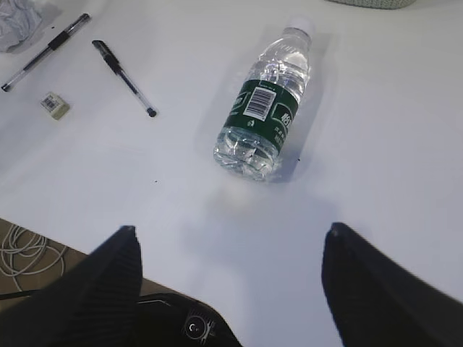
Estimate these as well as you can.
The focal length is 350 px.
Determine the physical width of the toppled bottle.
2.2 inches
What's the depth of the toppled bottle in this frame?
12.9 inches
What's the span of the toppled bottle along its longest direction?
7.0 inches
